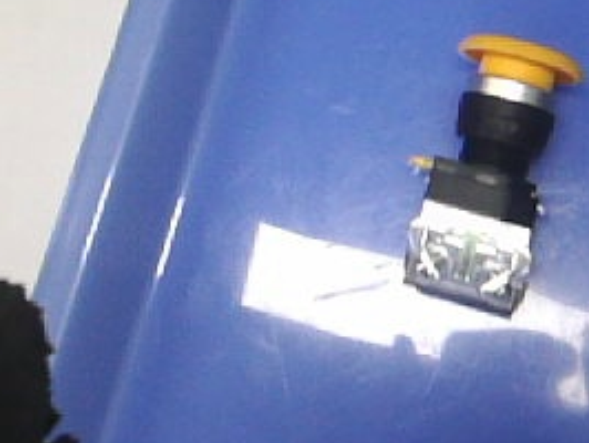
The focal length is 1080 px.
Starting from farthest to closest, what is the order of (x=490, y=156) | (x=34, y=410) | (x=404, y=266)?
1. (x=404, y=266)
2. (x=490, y=156)
3. (x=34, y=410)

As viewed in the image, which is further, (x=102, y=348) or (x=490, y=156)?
(x=102, y=348)

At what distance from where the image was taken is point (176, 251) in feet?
1.167

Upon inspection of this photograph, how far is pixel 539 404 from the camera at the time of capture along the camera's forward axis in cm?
32.6

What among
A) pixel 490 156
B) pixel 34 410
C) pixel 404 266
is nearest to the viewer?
pixel 34 410

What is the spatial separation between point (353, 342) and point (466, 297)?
0.045 m

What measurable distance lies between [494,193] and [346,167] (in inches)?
2.34

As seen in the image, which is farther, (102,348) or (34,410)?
(102,348)

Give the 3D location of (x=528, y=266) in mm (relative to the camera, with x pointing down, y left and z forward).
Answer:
(13, -66, 306)

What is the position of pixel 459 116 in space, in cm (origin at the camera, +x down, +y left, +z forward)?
(-3.1, -4.9, 32.1)

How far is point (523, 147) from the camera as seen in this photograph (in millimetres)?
310

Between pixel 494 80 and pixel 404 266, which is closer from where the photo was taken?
pixel 494 80

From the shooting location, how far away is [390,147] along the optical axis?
0.347 metres

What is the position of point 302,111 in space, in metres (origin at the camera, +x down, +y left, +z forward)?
(-0.036, -0.002, 0.354)

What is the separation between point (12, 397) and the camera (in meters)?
0.098

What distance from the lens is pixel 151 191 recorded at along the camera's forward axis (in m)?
0.348

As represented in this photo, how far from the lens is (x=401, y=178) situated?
34.5 centimetres

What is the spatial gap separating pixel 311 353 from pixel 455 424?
4.9 centimetres

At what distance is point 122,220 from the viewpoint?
13.45 inches

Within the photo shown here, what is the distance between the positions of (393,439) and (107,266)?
0.100 meters

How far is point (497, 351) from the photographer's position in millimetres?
331

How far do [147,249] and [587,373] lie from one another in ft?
0.461

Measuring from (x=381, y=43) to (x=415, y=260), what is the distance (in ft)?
0.262
